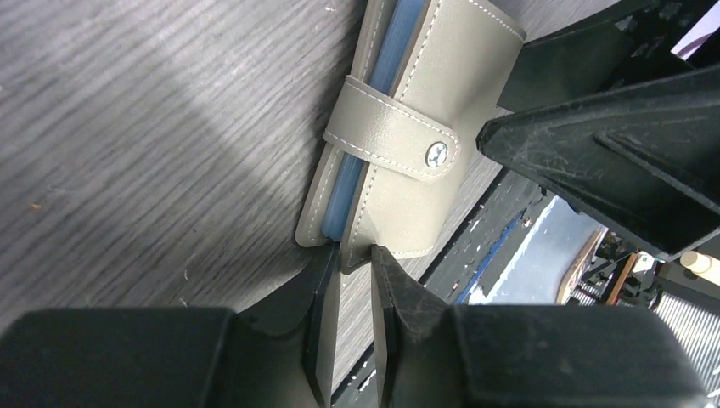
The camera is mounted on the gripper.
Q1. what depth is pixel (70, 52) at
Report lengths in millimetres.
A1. 72 millimetres

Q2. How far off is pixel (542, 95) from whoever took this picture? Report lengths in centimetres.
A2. 17.5 centimetres

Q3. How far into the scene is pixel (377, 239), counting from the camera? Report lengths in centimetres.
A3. 14.1 centimetres

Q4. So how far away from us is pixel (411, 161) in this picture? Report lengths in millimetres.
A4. 126 millimetres

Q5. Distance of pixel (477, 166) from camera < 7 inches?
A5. No

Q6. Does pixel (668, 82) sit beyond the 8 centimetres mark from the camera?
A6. Yes

